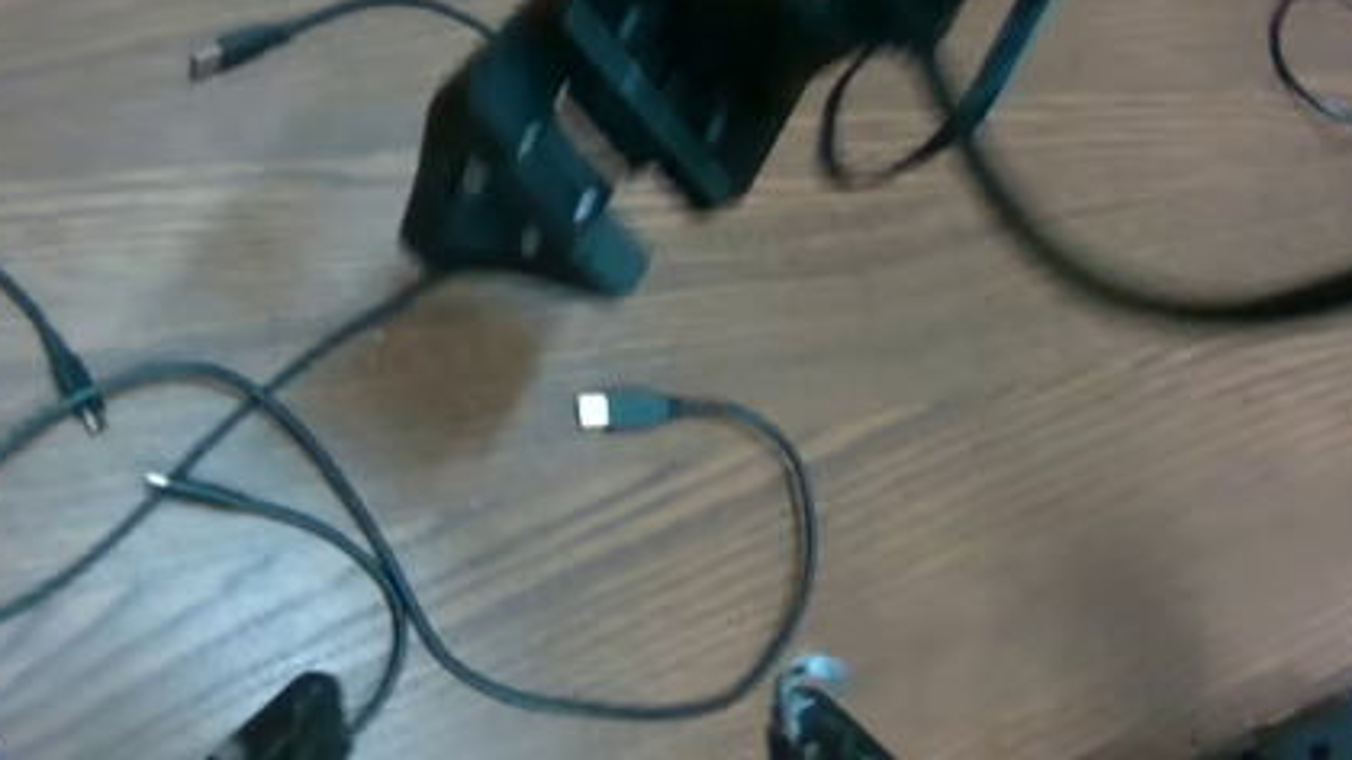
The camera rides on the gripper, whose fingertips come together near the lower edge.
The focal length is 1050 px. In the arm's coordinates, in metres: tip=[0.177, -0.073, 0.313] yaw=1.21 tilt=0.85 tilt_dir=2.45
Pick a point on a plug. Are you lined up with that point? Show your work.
Plug: pixel (626, 410)
Going straight down, the gripper lands at: (267, 721)
Offset right in the picture ~ 0.139 m
Offset up in the picture ~ 0.132 m
Picture right, in the arm's axes = (cos(yaw), sin(yaw)) = (cos(1.21), sin(1.21)) = (0.353, 0.936)
Picture up, in the arm's axes = (-sin(yaw), cos(yaw)) = (-0.936, 0.353)
Move = offset right * picture right + offset up * picture up = 0.139 * (0.353, 0.936) + 0.132 * (-0.936, 0.353) = (-0.074, 0.177) m
Target = tip + move = (0.177, -0.073) + (-0.074, 0.177) = (0.103, 0.104) m
Length of the move = sqrt((-0.074)**2 + 0.177**2) = 0.192 m
Lined up (within 0.02 m)? 0.192 >= 0.02, so no
